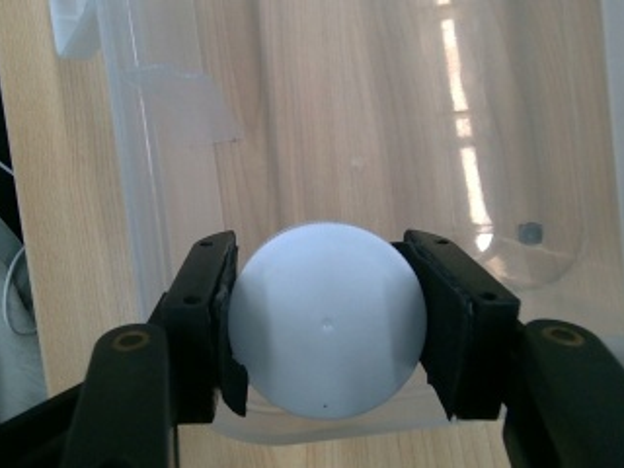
Who's farther from the camera here, point (525, 73) or point (371, 260)? Tell me briefly.
Depth comparison of point (525, 73) and point (371, 260): the farther is point (525, 73).

Depth estimate for the white ball at pixel (326, 320), please. Answer in mm. Roughly is fine. Tell me briefly.
The white ball at pixel (326, 320) has a depth from the camera of 85mm.

Point (147, 149) — depth, in mm? Roughly is fine. Tell me briefly.
Looking through the camera, point (147, 149) is about 203mm away.

Who is nearer to the camera, point (587, 353) or point (324, 170)? Tell me briefly.
Comparing point (587, 353) with point (324, 170), the nearer to the camera is point (587, 353).

